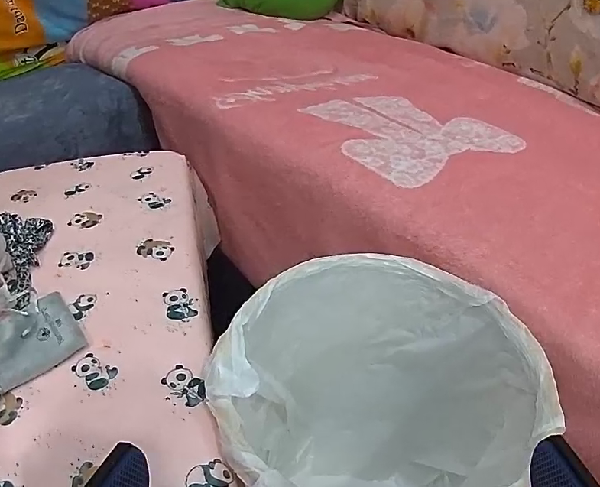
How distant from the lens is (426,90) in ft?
2.342

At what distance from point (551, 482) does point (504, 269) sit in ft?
0.984

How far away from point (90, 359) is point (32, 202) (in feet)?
0.849

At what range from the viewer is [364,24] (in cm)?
118.8

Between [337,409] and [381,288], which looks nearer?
[381,288]

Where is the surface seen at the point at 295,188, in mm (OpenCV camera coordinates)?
(-5, -59, 506)

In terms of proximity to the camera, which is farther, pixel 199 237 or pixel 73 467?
pixel 199 237

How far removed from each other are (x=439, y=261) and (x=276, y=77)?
17.31 inches

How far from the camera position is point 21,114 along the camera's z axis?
747 mm

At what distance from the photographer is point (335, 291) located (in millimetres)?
401

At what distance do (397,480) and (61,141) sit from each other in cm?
74.7

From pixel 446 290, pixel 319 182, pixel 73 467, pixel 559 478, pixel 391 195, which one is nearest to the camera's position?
pixel 559 478

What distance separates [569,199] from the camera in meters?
0.474

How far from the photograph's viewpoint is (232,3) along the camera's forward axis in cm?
119.5

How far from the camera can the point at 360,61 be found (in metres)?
0.825

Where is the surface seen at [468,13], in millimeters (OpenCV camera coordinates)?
(361, -535, 936)

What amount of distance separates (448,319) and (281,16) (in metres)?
1.043

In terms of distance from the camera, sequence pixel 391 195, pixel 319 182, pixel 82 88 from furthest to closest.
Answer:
1. pixel 82 88
2. pixel 319 182
3. pixel 391 195

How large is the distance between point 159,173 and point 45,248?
16.9cm

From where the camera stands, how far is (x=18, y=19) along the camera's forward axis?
861 mm

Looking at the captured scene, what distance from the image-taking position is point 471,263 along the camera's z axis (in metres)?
0.373

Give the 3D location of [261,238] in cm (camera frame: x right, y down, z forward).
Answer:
(-4.7, -0.7, 58.8)

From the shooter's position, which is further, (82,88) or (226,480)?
(82,88)
